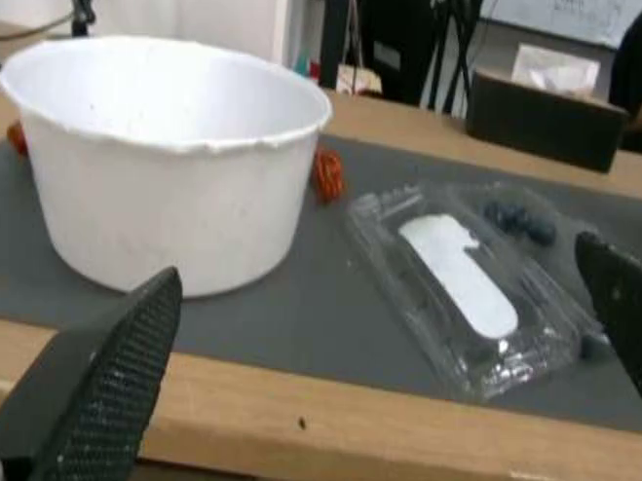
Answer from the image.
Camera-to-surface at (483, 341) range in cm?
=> 30.5
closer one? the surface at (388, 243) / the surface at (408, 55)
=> surface at (388, 243)
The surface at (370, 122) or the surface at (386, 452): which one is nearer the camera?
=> surface at (386, 452)
